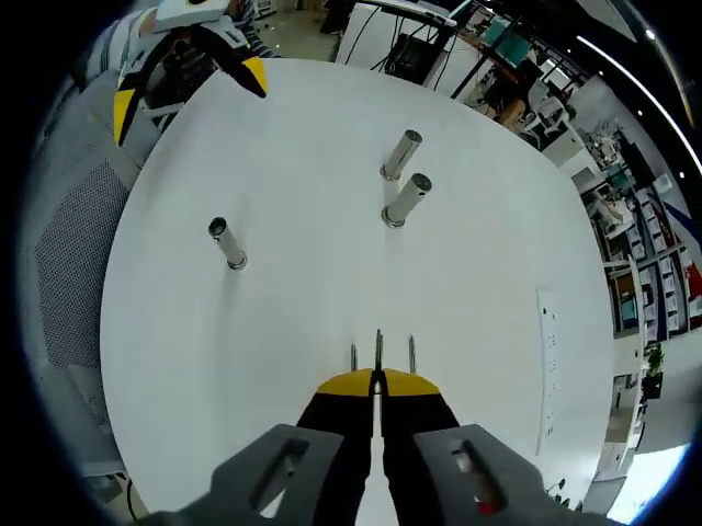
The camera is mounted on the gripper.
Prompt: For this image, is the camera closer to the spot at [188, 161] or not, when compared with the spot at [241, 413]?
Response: no

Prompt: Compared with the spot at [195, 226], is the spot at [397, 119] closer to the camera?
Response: no

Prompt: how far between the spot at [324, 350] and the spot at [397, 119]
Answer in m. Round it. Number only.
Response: 0.33

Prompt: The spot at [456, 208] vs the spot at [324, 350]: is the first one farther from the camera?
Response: yes

